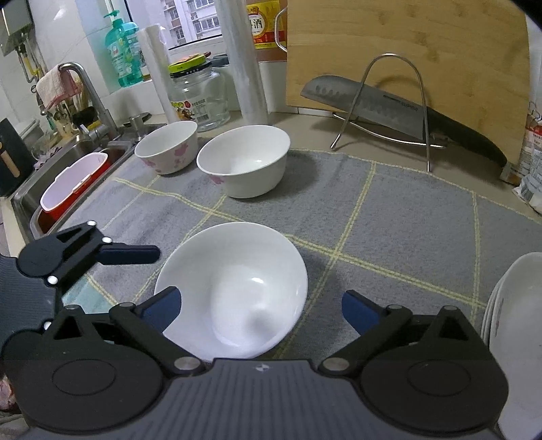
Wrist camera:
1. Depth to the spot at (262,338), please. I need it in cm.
16 centimetres.
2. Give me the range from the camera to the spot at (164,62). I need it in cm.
41 centimetres.
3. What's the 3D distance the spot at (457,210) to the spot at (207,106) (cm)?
43 centimetres.
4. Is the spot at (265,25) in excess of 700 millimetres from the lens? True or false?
False.
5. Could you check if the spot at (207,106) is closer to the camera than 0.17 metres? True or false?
False.
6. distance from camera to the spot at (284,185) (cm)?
30 centimetres.
